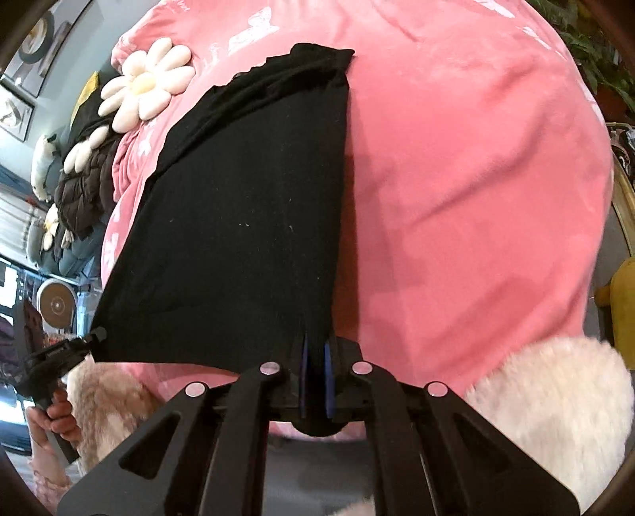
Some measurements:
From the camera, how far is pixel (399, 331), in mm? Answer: About 187 mm.
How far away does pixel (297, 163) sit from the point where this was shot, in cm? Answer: About 22.6 cm.
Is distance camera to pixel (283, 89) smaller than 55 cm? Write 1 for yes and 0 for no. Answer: 1
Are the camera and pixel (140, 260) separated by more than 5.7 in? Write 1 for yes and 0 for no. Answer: 1
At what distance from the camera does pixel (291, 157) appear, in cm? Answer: About 23.1 cm.
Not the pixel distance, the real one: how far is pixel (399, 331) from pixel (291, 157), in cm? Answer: About 19.1 cm.
